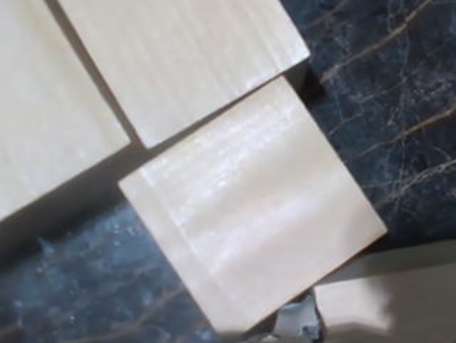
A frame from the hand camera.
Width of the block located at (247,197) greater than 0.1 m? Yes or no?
no
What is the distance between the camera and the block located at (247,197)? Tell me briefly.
Roughly 0.194 m from the viewpoint.
